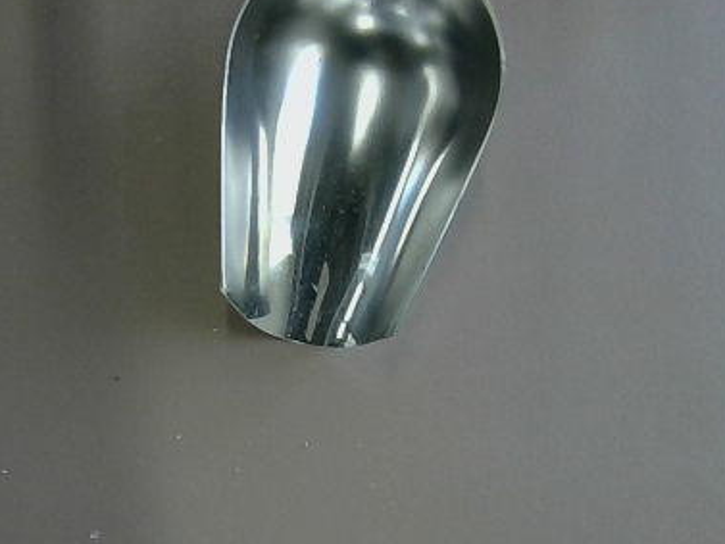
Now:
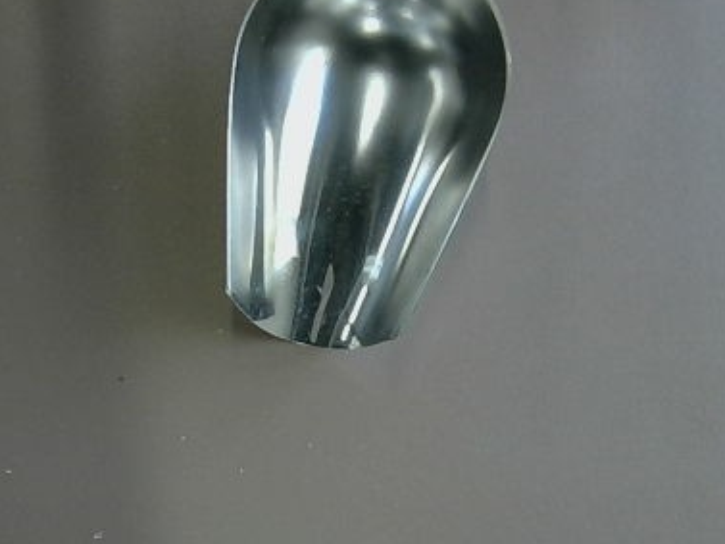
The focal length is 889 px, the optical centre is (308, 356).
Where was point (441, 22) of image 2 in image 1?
[435, 18]
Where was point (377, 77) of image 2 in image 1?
[372, 75]
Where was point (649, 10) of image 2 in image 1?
[643, 6]
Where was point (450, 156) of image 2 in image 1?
[445, 153]
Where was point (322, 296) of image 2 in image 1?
[317, 294]
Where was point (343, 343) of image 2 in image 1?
[339, 341]
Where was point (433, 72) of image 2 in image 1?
[428, 68]
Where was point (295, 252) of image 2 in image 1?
[290, 250]
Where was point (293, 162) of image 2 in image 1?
[287, 160]
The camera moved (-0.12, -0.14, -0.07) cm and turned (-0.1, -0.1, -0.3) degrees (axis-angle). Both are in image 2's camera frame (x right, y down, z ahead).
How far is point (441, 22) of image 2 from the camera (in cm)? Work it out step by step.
In image 1: (435, 18)
Lens distortion: small
Corrected for the turn = (435, 18) rotated by (0.1, 0.1, 0.3) degrees = (438, 17)
Shift in y = 17 - 22 = -5 px, too small to triangulate
Estimated depth ≈ 31.3 cm
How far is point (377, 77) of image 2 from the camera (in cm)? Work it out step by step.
In image 1: (372, 75)
Lens distortion: small
Corrected for the turn = (372, 75) rotated by (0.1, 0.1, 0.3) degrees = (375, 74)
Shift in y = 74 - 77 = -3 px, too small to triangulate
Estimated depth ≈ 32.1 cm
